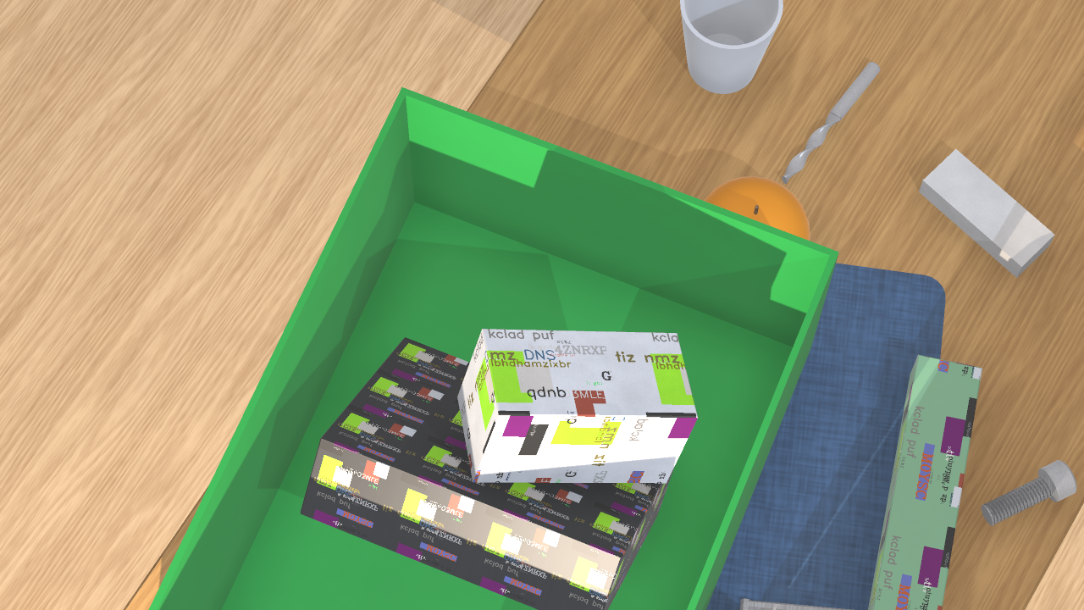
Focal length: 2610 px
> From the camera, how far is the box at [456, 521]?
5.3 feet
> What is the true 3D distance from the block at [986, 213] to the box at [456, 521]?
1.5 feet
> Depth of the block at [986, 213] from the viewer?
6.0 feet
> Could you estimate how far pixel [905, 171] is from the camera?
6.1 feet
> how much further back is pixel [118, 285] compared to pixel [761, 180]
3.1 feet
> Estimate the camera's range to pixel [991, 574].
5.7 feet
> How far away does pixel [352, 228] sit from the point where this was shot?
5.5 feet
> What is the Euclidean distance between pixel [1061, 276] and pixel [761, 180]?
0.7 feet
